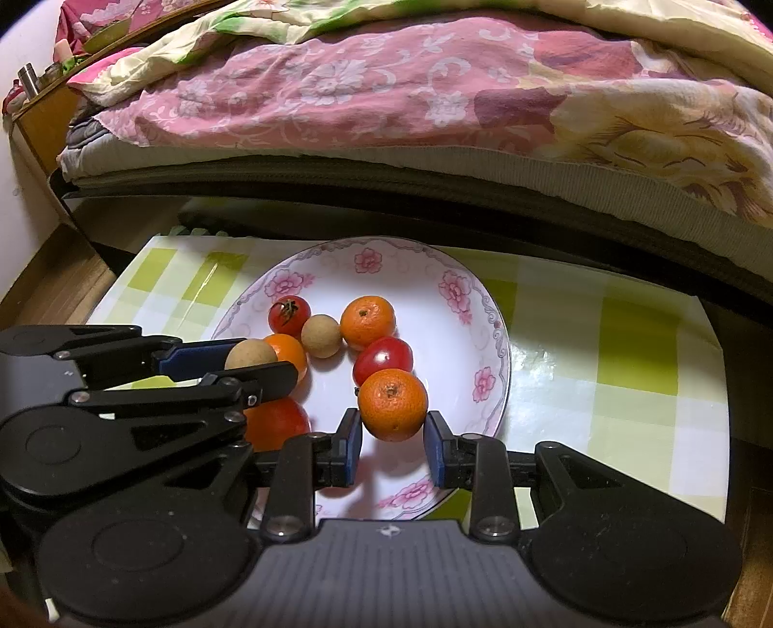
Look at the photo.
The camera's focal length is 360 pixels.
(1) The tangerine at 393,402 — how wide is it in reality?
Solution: 1.1 inches
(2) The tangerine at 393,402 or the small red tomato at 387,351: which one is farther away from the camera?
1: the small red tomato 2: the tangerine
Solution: 1
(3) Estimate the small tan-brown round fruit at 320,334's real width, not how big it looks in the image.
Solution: 1.0 inches
